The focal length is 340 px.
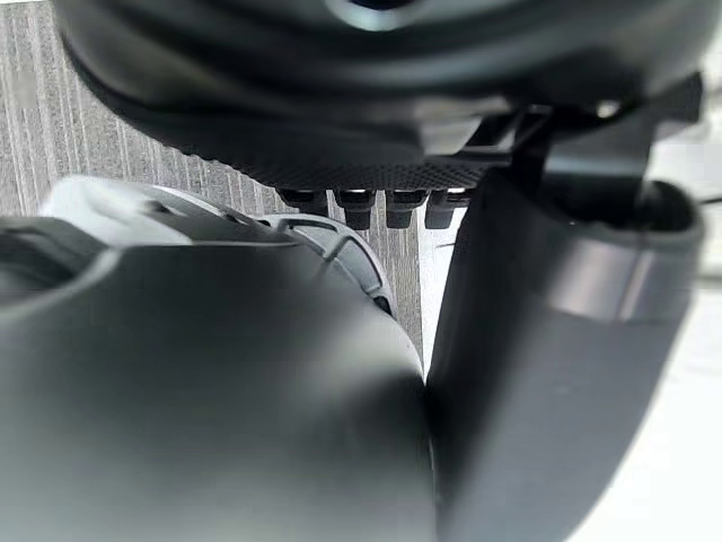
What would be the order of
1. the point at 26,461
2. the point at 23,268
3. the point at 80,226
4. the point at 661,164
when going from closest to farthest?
the point at 26,461 → the point at 23,268 → the point at 80,226 → the point at 661,164

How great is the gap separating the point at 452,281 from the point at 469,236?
0.011 metres

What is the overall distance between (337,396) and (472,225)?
0.153ft

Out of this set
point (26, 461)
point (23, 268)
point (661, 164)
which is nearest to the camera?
point (26, 461)

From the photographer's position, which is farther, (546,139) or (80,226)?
(80,226)

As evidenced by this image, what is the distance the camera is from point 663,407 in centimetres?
18.9

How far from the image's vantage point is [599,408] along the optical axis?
0.181 ft

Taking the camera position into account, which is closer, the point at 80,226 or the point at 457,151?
the point at 457,151

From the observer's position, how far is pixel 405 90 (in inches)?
1.88

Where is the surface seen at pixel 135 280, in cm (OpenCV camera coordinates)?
(-5.2, -0.2, 7.2)

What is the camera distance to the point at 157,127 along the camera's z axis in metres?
0.061

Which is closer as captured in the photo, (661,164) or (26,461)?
(26,461)

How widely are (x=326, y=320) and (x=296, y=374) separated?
0.075 ft

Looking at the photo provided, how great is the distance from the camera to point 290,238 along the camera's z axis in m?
0.137

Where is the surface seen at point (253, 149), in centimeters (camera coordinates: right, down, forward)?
(-2.4, -2.7, 6.5)

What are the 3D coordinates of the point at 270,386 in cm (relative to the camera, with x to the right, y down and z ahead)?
(-2.2, 2.0, 6.8)

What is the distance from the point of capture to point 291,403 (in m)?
0.068

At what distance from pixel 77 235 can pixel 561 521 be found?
0.416 feet

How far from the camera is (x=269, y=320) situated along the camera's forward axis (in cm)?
8.3

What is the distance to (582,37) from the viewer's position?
41 millimetres

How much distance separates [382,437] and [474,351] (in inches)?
1.16

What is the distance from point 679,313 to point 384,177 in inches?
2.25

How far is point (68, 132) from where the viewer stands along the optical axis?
57.4cm
